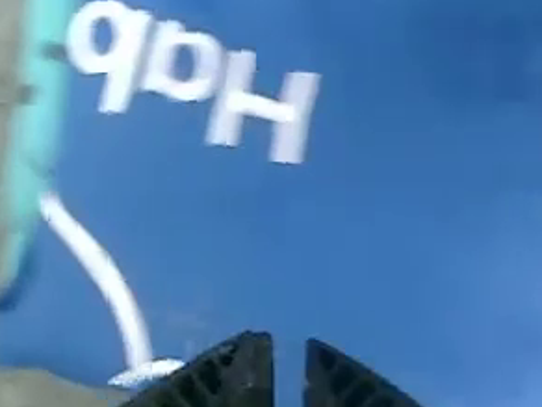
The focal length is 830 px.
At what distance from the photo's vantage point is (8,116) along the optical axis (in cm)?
20.0

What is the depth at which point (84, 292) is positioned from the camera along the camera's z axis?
0.622 feet

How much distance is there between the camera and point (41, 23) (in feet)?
0.621

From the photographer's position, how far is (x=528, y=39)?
8.00 inches

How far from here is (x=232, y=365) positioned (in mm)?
126

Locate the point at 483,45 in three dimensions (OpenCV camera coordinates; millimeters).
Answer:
(52, -38, 201)

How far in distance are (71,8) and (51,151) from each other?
0.102ft

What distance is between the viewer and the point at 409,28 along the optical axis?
197 mm

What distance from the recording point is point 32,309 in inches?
7.44

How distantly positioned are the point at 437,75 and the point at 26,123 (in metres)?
0.096

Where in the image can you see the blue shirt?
(427, 110)

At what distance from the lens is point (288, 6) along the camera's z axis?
0.192m

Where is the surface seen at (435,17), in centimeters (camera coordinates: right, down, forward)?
(3.9, -4.4, 19.8)
